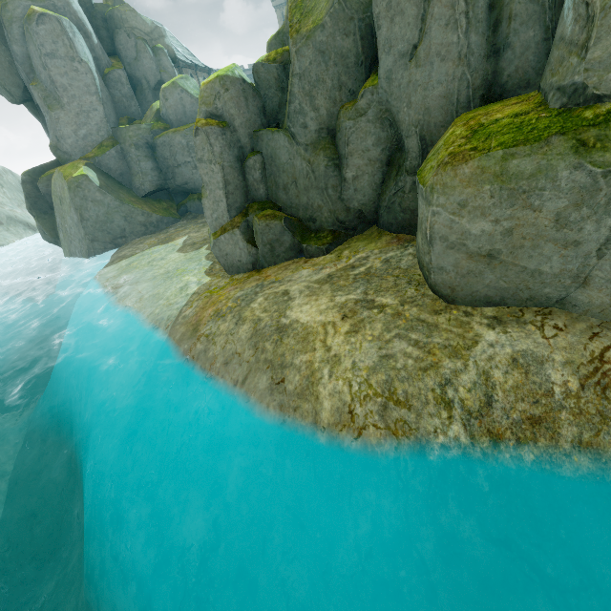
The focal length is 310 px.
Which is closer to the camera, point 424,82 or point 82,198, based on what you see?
point 424,82

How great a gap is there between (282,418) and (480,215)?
4.77 m

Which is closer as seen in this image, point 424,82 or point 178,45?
point 424,82

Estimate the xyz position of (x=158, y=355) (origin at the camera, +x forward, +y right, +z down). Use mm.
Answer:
(9055, -4343, 1486)

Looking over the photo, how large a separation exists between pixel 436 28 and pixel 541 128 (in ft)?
10.00

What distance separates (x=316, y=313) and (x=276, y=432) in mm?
2511

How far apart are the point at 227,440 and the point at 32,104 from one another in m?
31.9

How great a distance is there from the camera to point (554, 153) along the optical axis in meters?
3.99

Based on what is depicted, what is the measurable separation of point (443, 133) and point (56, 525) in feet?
60.3

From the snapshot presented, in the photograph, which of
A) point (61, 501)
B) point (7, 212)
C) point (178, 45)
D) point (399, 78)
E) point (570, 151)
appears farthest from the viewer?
point (7, 212)

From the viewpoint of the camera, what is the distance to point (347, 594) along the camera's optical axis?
15.4ft

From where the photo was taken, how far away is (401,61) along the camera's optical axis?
636cm

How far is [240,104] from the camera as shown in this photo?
30.4 ft

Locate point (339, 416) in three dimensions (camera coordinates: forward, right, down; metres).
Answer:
(5.23, 0.58, 1.90)

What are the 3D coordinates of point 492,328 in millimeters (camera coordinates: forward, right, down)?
(5055, 3088, 387)

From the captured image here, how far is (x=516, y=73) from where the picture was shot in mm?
5414

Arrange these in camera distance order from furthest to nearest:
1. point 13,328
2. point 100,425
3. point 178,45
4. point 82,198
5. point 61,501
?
point 178,45
point 13,328
point 82,198
point 61,501
point 100,425

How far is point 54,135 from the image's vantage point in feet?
70.0

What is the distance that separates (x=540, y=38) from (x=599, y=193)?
129 inches

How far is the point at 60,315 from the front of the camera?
2348 centimetres

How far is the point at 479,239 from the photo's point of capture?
4.64 metres

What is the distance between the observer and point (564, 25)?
171 inches

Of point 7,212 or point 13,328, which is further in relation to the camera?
point 7,212
